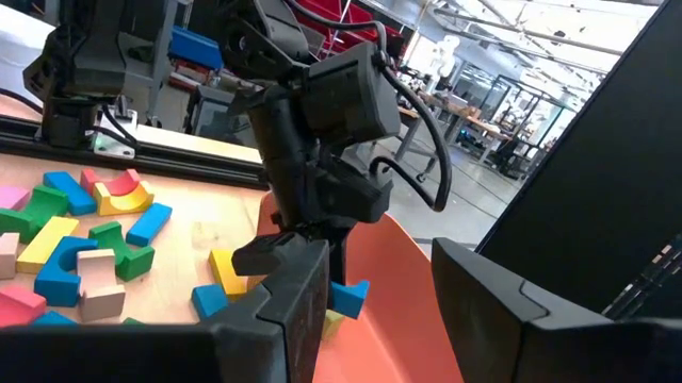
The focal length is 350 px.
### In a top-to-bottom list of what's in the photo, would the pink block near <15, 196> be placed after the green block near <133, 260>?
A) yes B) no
B)

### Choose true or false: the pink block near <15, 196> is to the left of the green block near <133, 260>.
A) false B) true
B)

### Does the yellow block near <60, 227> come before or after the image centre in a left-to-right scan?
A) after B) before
B)

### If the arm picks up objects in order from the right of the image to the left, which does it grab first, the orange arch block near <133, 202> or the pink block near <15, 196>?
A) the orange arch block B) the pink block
A)

